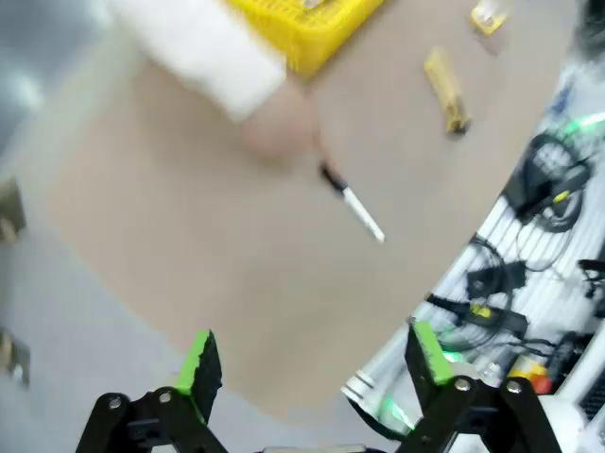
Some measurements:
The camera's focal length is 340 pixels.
Estimate, in the real 3D scene, the distance from point (446,333) to point (456,394). No need to be exact.
59 cm

What's the length of the vector from point (439,56) to point (325,54)? No need to be exact.
19 cm

Report the point-to-point distance between point (250,45) and point (347,151). No need to be exact.
22 cm

Give the depth of point (439,56) relative to the camera. No need to be exact.
47 cm

What's the camera depth reading for point (250,45)? No need to be exact.
30 cm

Are the camera and point (567,197) separated by more than 30 cm?
Yes

Which is closer to the camera if you compare point (446,333) and point (347,151)?
Point (347,151)

Find the distance between point (456,394) and the camera. No need to be exact.
9 cm

